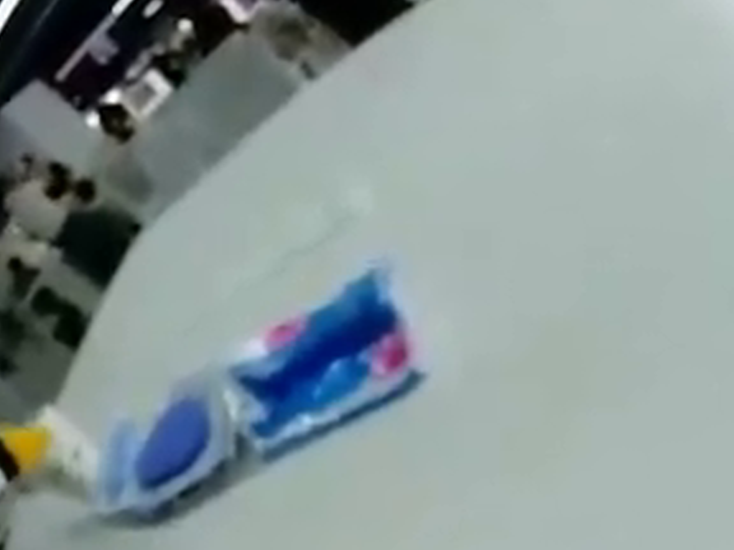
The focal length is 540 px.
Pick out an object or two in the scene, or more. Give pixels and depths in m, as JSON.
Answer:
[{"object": "blue bag", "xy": [261, 388], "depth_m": 0.339}]

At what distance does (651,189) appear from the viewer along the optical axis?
259 mm

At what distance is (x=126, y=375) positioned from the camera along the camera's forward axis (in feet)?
2.083

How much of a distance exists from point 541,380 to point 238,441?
0.734ft

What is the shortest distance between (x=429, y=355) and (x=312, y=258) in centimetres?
20.2

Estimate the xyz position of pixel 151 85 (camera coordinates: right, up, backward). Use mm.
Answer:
(-1481, 1389, -3433)

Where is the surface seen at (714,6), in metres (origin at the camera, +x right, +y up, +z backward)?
(0.271, 0.231, -0.327)

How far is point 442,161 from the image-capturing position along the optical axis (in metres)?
0.427

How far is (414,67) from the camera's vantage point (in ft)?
2.095

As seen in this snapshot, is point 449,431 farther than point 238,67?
No

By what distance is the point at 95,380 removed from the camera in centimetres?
73.2

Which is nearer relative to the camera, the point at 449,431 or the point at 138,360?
the point at 449,431

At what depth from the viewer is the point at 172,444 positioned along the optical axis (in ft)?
1.297

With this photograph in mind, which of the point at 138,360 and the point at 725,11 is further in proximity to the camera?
the point at 138,360

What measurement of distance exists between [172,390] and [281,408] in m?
0.175

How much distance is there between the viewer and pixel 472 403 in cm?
24.9

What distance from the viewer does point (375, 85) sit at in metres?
0.686

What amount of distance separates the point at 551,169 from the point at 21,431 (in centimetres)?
46.6
